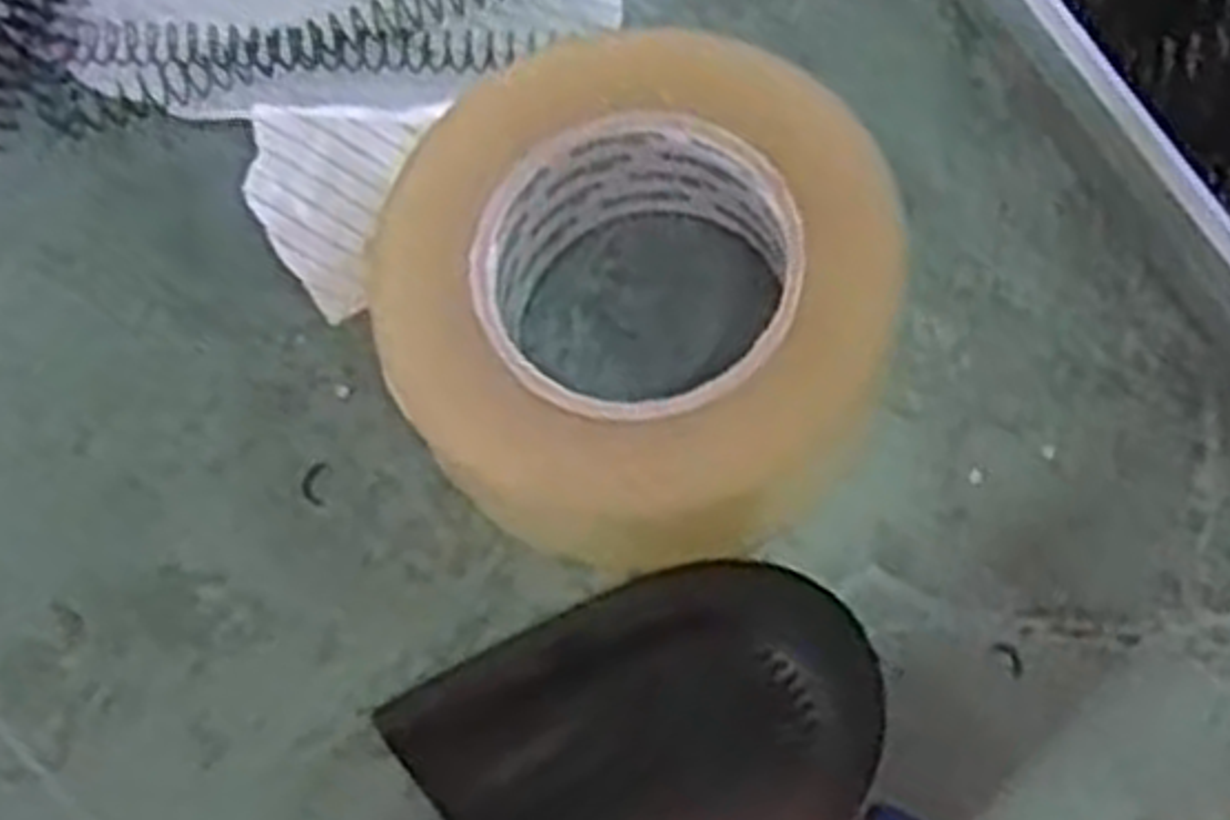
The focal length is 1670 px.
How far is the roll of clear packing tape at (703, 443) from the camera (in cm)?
42.8
